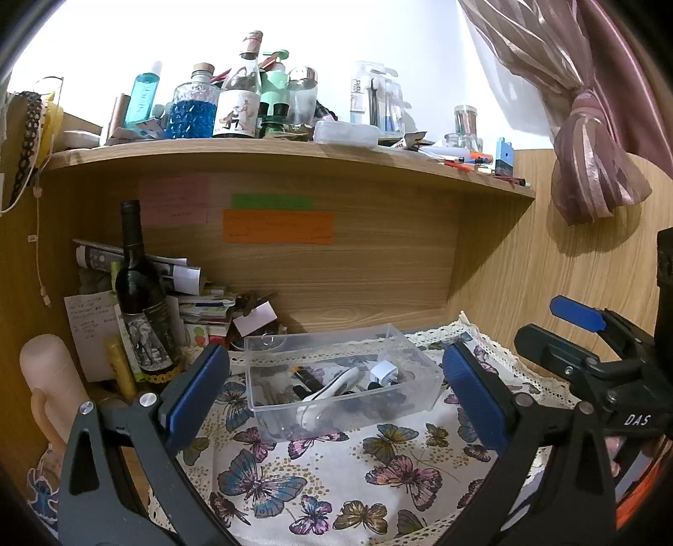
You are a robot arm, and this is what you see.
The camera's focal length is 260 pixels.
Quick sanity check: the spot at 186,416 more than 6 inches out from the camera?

nope

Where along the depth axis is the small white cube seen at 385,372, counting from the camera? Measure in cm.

Around 37.9 centimetres.

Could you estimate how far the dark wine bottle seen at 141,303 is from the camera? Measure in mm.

The dark wine bottle seen at 141,303 sits about 245 millimetres away.

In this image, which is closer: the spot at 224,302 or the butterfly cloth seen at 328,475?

The butterfly cloth seen at 328,475 is in front.

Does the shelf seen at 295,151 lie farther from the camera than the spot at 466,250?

nope

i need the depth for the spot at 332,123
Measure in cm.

Looks like 21.8 centimetres.

